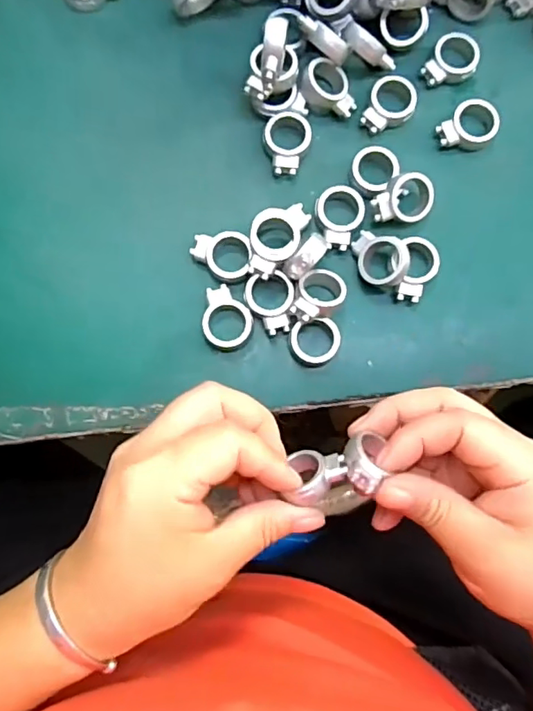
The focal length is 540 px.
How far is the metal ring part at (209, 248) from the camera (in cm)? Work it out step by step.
Opposite edges: (189, 253), (252, 253)
Physical span ≈ 3.3 cm
Span in pixels = 252 - 189 = 63 px
Depth = focal length · physical span / span in pixels = 540 · 3.3 / 63 = 28.3 cm
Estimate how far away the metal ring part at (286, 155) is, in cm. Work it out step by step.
Opposite edges: (287, 111), (287, 176)
Physical span ≈ 3.6 cm
Span in pixels = 176 - 111 = 65 px
Depth = focal length · physical span / span in pixels = 540 · 3.6 / 65 = 29.9 cm
